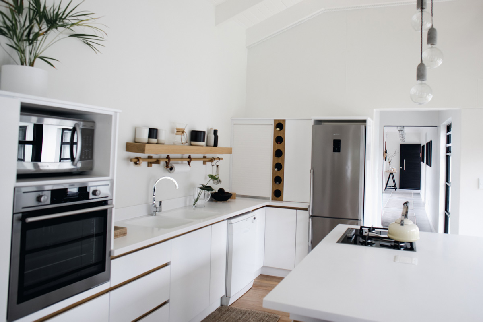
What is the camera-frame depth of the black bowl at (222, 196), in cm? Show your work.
Edges: (210, 195), (231, 195)
True span across the view ≈ 24.5 cm
Apparent span = 231 - 210 = 21 px
Focal length ≈ 360 px
Depth = focal length * true span / apparent span = 360 * 24.5 / 21 = 420.0 cm
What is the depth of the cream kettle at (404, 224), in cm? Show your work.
Edges: (406, 201), (406, 242)
True span across the view ≈ 26.5 cm
Apparent span = 242 - 201 = 41 px
Depth = focal length * true span / apparent span = 360 * 26.5 / 41 = 232.7 cm
